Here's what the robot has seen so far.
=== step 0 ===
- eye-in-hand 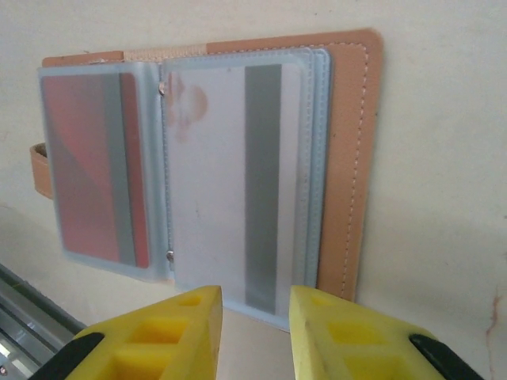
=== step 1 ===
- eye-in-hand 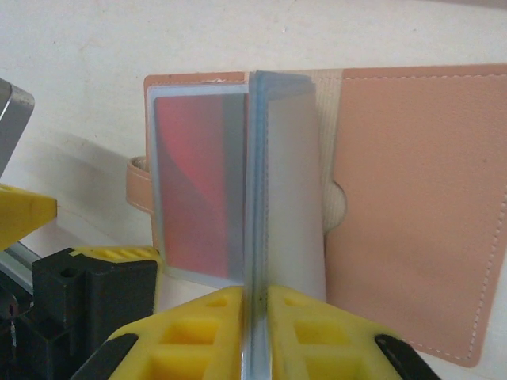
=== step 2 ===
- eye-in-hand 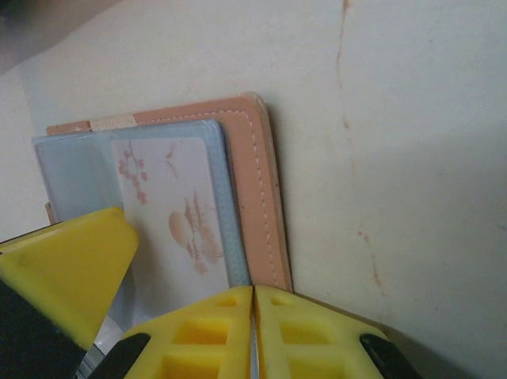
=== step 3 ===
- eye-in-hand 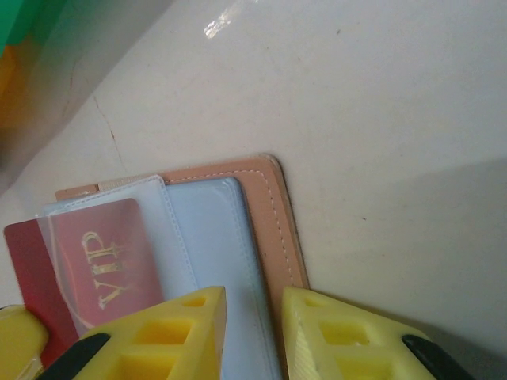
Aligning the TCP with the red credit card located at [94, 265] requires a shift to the left.
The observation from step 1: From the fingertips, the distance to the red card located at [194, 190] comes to 6.7 cm.
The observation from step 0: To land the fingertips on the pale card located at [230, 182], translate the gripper 0.9 cm to the left, 2.5 cm up and 3.0 cm forward.
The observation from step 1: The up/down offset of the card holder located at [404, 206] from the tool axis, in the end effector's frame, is 1.8 cm up.
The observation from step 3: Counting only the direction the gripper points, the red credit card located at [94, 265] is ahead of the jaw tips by 1.9 cm.
